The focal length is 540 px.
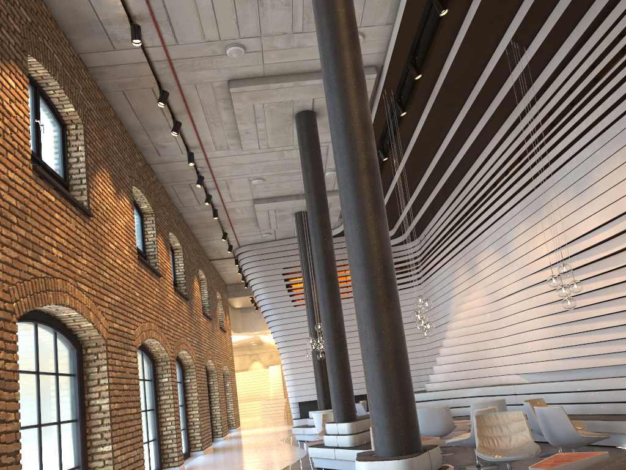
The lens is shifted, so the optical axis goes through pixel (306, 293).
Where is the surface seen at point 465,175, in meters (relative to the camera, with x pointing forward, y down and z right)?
(11.68, -2.55, 3.44)

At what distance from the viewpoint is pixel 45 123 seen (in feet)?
22.0

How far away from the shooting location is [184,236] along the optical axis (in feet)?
47.2

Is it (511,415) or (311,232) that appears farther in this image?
(311,232)

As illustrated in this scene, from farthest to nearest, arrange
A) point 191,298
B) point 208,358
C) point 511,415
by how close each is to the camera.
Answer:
point 208,358
point 191,298
point 511,415

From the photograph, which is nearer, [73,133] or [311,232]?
[73,133]

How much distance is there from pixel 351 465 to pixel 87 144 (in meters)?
5.89

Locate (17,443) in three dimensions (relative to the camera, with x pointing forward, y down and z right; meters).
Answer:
(4.60, 1.28, -2.47)

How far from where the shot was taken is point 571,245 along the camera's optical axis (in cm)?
771

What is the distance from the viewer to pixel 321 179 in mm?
9162

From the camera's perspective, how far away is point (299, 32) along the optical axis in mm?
7498

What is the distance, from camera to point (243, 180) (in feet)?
40.7

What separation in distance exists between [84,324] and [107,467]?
6.12 feet

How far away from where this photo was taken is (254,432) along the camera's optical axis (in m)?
19.1

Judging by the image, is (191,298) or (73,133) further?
(191,298)

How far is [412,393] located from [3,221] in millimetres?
3853

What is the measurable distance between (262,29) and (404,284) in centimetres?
1055

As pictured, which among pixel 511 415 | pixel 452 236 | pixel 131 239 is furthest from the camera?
pixel 452 236

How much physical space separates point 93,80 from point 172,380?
5742mm

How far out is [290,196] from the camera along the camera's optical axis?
1371 cm

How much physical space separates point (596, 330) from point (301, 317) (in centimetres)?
1045

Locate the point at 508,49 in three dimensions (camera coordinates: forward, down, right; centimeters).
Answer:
(754, -341, 283)

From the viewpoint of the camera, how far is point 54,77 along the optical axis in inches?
253
